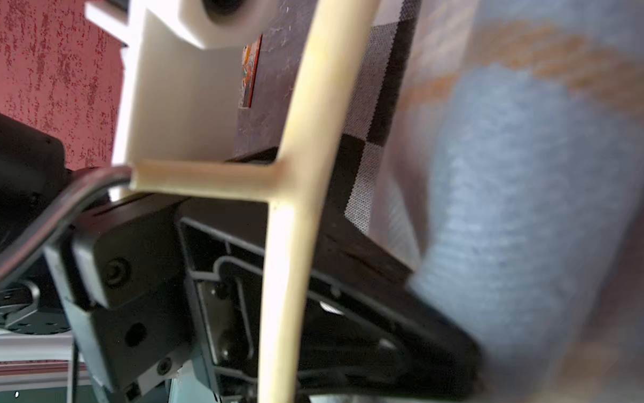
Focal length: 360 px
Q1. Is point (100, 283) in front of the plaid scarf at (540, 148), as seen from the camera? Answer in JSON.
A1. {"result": false}

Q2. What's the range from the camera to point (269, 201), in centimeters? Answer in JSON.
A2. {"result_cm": 6.6}

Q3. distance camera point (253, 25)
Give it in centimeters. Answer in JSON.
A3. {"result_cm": 9.7}

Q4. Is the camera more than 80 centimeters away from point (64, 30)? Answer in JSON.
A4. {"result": false}

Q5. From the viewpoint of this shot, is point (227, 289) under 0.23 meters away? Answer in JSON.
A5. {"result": true}

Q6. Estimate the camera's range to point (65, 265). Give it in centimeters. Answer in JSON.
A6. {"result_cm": 8.9}

